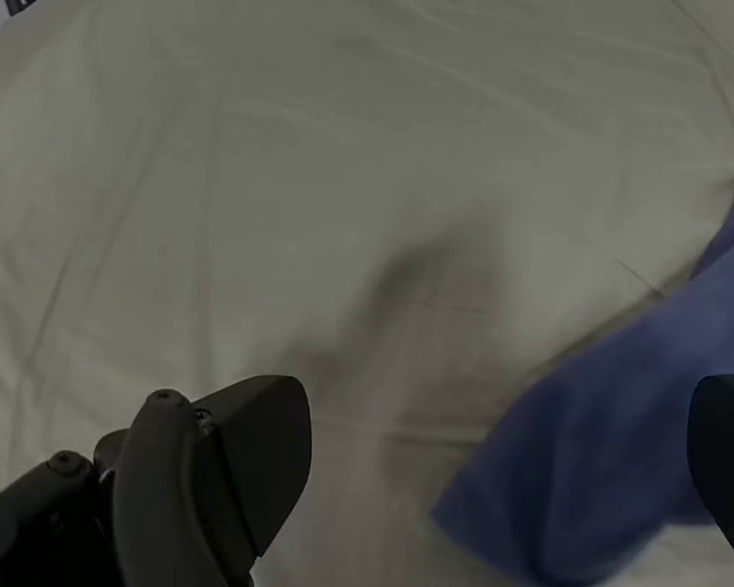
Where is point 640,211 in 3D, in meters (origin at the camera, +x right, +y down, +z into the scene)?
(0.119, -0.032, 0.152)

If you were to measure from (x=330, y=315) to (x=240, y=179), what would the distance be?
0.084 m

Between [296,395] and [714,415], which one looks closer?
[714,415]

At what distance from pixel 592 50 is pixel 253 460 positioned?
0.931 ft

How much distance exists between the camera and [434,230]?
0.540ft

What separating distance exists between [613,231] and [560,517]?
0.379 ft

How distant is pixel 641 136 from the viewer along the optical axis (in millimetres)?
170

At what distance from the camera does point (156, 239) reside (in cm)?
18.3

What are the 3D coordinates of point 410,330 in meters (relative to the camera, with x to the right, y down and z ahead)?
(0.015, 0.013, 0.148)

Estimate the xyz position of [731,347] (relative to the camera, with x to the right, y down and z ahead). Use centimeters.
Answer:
(13.4, 3.1, 11.7)

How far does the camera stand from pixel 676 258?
139 mm

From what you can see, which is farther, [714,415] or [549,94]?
[549,94]

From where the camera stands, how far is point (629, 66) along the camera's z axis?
7.76 inches

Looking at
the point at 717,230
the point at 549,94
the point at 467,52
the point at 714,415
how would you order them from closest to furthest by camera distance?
the point at 714,415
the point at 717,230
the point at 549,94
the point at 467,52

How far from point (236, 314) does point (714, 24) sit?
44.1 cm

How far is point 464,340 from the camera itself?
14.4cm

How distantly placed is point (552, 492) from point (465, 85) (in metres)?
0.200

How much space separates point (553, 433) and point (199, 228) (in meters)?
0.164

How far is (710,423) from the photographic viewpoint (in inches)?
2.83

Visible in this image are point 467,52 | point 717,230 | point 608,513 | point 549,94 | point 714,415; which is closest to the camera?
point 714,415

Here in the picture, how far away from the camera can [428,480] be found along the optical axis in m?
0.126

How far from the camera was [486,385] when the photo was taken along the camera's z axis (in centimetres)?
13.6

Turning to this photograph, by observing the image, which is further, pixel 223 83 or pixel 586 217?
pixel 223 83
